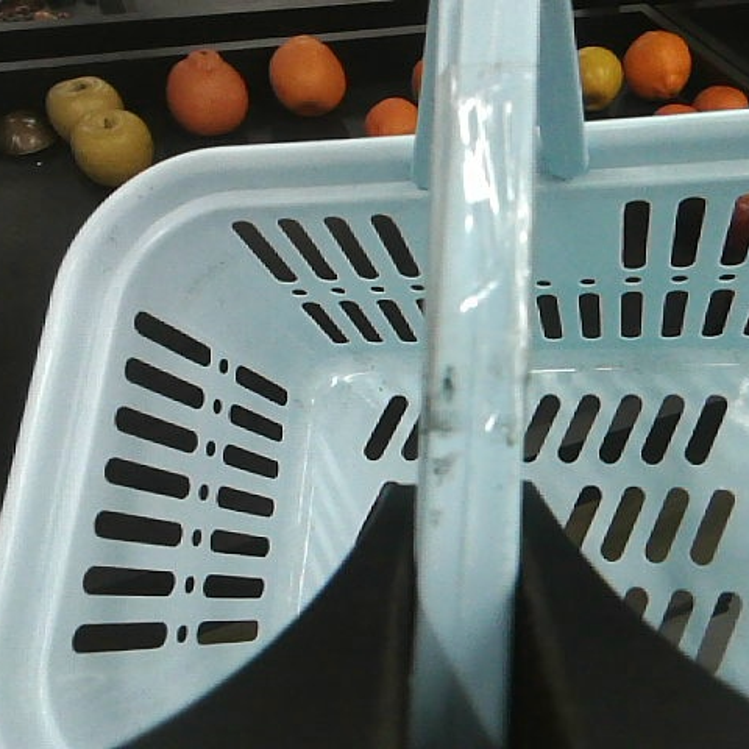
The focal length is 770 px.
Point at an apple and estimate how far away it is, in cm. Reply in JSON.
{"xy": [111, 139], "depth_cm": 82.0}
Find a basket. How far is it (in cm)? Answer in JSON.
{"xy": [746, 436], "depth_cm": 31.3}
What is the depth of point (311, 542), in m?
0.330
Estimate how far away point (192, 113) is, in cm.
89.5
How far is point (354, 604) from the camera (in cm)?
8.1
